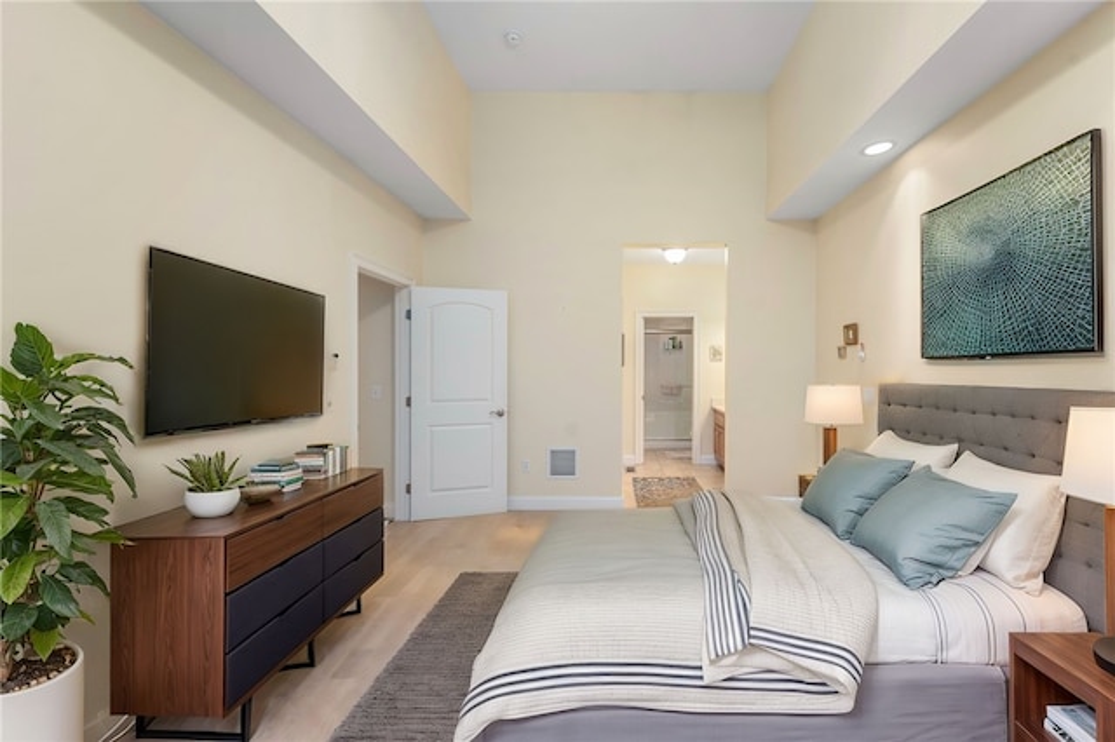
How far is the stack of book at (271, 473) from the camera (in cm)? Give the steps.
Endpoints: (246, 478), (303, 474)
True size ≈ 24.7 cm
Size in pixels = sqrt((303 - 246)^2 + (478 - 474)^2) = 57 px
Focal length ≈ 540 px
Depth = focal length * true size / size in pixels = 540 * 24.7 / 57 = 234.0 cm
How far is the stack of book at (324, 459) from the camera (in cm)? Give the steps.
Endpoints: (293, 459), (348, 456)
True size ≈ 27.3 cm
Size in pixels = sqrt((348 - 293)^2 + (459 - 456)^2) = 55 px
Depth = focal length * true size / size in pixels = 540 * 27.3 / 55 = 268.0 cm
